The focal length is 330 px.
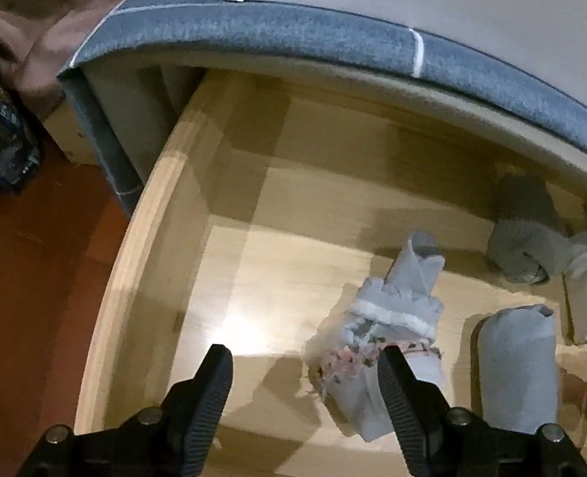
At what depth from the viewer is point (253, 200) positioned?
0.240 meters

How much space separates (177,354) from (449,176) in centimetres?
25.5

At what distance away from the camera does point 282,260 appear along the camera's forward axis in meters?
0.225

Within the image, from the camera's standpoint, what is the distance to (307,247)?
230 millimetres

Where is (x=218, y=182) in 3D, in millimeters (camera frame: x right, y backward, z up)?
(-53, -234, 40)

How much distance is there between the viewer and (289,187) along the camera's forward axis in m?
0.246

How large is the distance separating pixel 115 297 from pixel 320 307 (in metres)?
0.129

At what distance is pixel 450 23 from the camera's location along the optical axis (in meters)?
0.105

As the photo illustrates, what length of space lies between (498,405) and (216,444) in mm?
184

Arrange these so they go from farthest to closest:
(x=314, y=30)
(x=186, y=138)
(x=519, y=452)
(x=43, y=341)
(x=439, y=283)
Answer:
(x=43, y=341) → (x=439, y=283) → (x=186, y=138) → (x=314, y=30) → (x=519, y=452)

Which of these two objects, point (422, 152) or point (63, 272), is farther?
point (63, 272)

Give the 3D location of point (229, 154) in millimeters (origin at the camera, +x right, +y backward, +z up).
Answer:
(-48, -243, 63)

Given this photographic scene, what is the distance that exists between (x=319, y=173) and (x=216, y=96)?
0.101m

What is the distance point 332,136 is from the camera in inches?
10.53

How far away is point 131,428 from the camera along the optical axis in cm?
6.6

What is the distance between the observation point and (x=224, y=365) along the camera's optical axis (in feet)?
0.340

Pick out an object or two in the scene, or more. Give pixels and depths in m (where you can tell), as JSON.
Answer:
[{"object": "reddish floor", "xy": [11, 294]}, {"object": "blue-edged mattress", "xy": [310, 34], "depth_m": 0.096}]

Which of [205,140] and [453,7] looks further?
[205,140]
